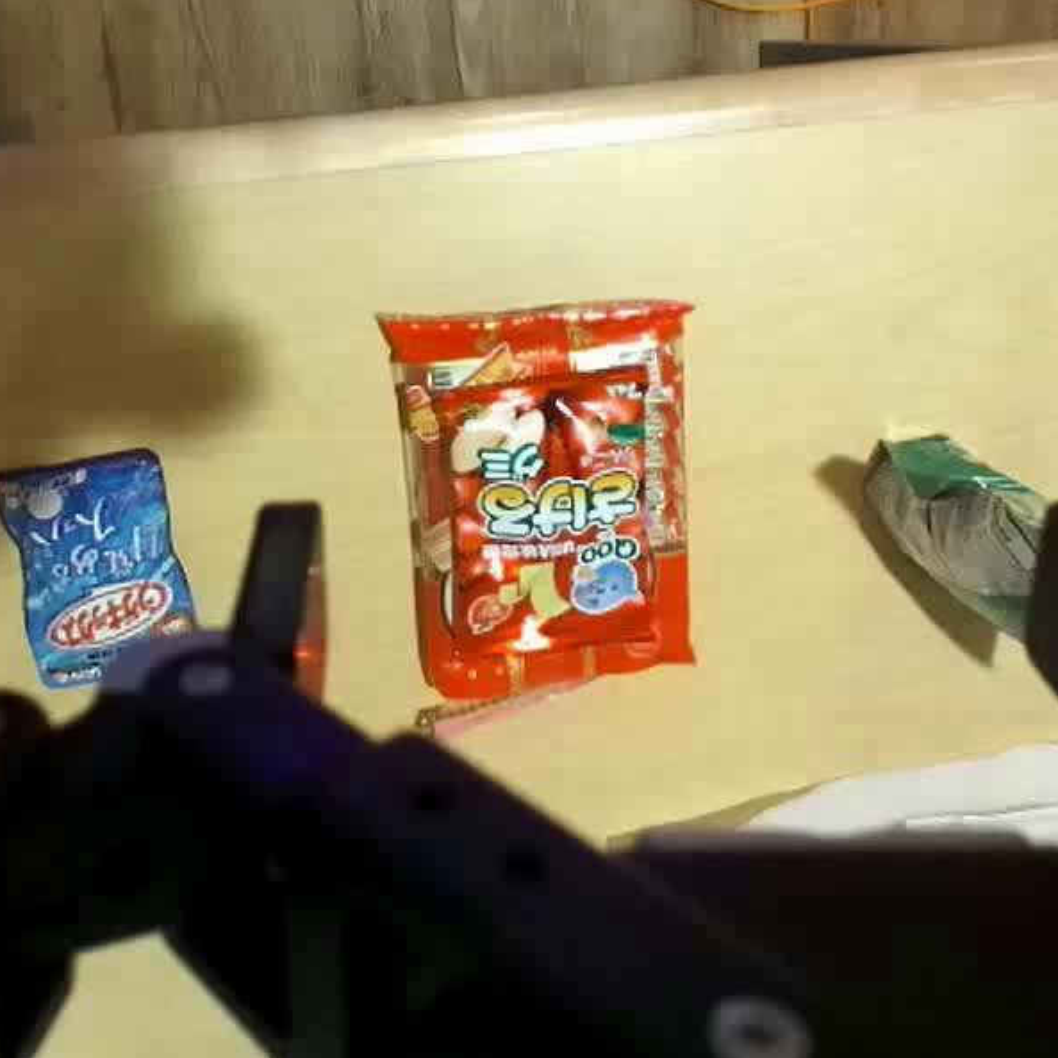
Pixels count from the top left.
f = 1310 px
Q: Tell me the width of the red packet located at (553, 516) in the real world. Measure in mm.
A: roughly 139 millimetres
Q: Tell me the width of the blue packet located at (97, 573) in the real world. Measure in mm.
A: roughly 77 millimetres
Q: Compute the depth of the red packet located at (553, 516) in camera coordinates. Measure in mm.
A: roughly 650 millimetres
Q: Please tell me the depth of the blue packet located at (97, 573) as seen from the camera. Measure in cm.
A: roughly 66 centimetres
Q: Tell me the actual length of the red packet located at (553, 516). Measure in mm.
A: roughly 197 millimetres
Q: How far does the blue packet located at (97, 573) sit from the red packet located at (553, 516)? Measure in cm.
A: roughly 23 centimetres
